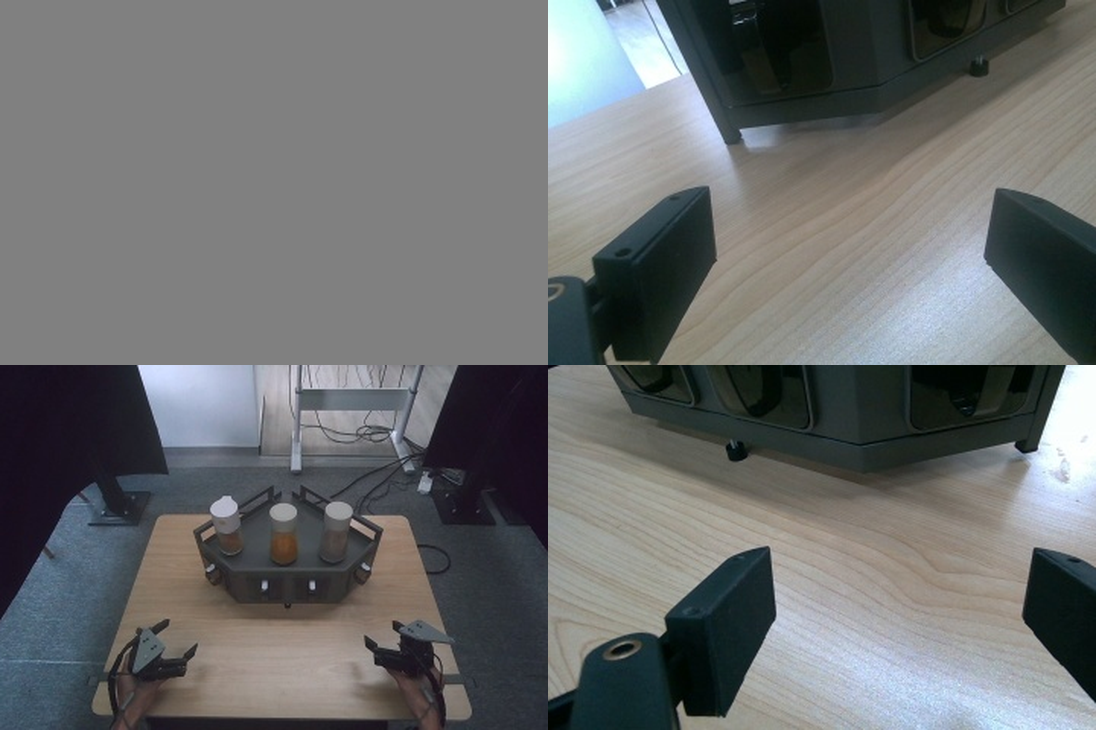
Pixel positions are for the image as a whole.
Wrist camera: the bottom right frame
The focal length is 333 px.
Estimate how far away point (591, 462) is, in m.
0.28
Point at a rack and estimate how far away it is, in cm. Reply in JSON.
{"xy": [853, 417], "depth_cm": 18.1}
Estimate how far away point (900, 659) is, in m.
0.14
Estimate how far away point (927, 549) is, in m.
0.18
